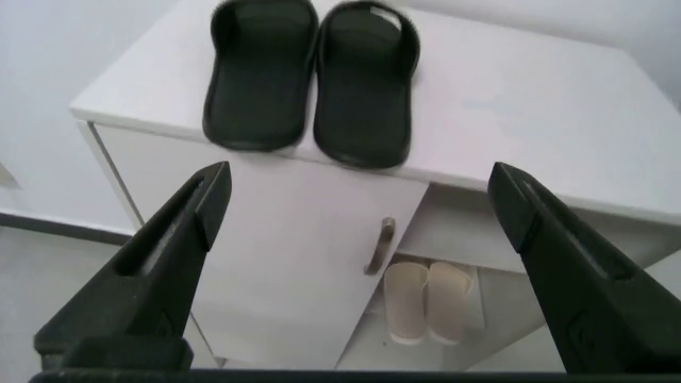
Depth reading at the spot at pixel (21, 312)? Report lengths in cm. Leave out the unit. Answer: 79.9
Between the spot at pixel (34, 315) and the spot at pixel (26, 318), what's the distance? Report lengths in cm. Leave out the unit. Answer: 1.6
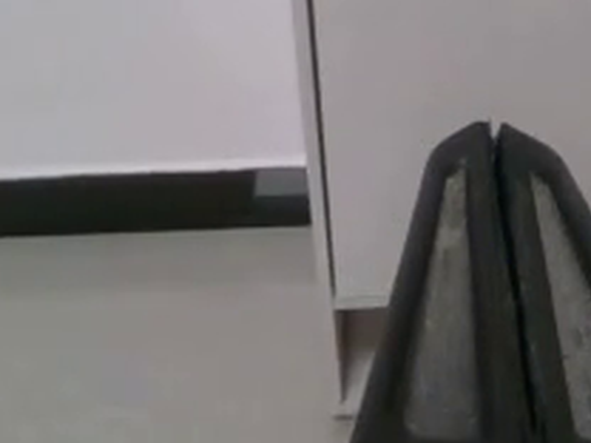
Depth reading at the spot at pixel (9, 63)? Report lengths in cm. Leave out the unit. Answer: 78.0
Between the spot at pixel (75, 211) and the spot at pixel (4, 254), what's the distance? Report lengths in cm. Leave out the unit. Answer: 7.2
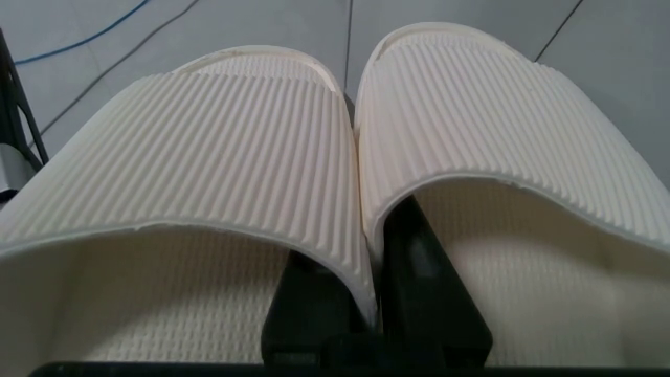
Depth reading at the spot at pixel (71, 116)? Report lengths in cm. Leave out the unit. Answer: 78.9
Between the spot at pixel (71, 116) and the spot at pixel (280, 39), what's the distance? Report lengths in cm. Leave out the unit. Answer: 51.6
